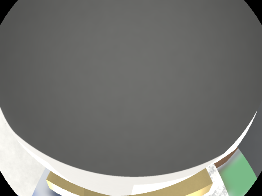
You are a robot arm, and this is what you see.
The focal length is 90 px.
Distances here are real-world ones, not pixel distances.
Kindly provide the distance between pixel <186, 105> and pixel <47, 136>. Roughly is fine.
Somewhere around 1 centimetre.
